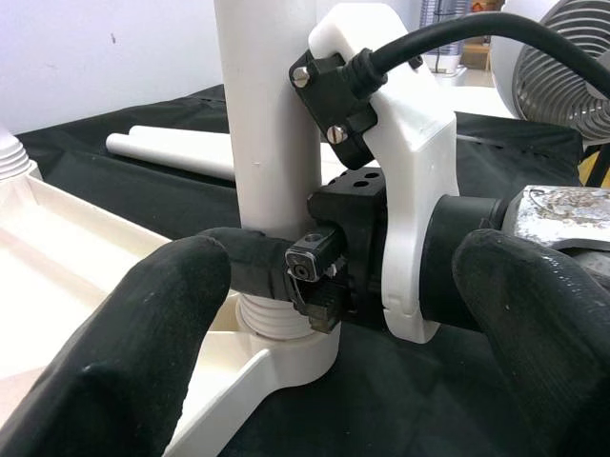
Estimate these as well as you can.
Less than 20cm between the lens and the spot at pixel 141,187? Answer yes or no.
No
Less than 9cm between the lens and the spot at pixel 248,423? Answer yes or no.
No
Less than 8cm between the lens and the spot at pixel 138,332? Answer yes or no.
Yes
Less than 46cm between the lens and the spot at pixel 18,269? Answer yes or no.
Yes
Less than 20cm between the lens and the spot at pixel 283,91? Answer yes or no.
Yes
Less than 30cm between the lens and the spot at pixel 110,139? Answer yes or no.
No
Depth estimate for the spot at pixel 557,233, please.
10.5cm
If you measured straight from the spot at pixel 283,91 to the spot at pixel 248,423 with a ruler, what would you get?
15.1cm
